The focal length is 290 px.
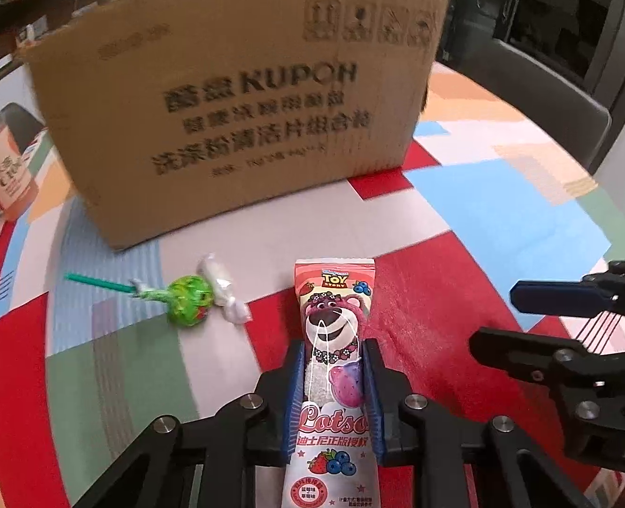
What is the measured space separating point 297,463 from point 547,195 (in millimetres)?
327

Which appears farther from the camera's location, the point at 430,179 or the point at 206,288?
the point at 430,179

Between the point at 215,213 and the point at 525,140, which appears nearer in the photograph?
the point at 215,213

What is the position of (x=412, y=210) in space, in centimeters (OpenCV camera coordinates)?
(7.1, -3.2, 19.9)

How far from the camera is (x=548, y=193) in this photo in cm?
23.4

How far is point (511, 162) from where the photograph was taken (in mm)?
259

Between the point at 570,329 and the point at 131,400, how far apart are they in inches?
11.03

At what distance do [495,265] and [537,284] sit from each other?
0.054m

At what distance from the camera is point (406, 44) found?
132mm

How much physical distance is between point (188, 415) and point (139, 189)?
12.3cm

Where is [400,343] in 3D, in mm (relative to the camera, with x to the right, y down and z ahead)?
(45, 46, 140)

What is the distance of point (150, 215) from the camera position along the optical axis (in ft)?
0.525

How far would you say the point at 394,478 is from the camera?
9.9 centimetres

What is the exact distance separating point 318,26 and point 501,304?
19.1 cm

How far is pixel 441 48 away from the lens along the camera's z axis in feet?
4.306

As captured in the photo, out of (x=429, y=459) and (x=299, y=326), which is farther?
(x=299, y=326)

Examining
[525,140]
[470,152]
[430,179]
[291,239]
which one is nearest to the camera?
[291,239]

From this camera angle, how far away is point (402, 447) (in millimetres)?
61

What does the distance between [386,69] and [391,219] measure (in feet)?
0.329

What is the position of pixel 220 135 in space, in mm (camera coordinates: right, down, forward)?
(-50, -64, 142)

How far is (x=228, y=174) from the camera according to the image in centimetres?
16.5

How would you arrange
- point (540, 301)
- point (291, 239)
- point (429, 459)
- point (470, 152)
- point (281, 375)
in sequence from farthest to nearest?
point (470, 152) > point (291, 239) > point (540, 301) > point (281, 375) > point (429, 459)

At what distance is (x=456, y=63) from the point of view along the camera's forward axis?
1288 mm
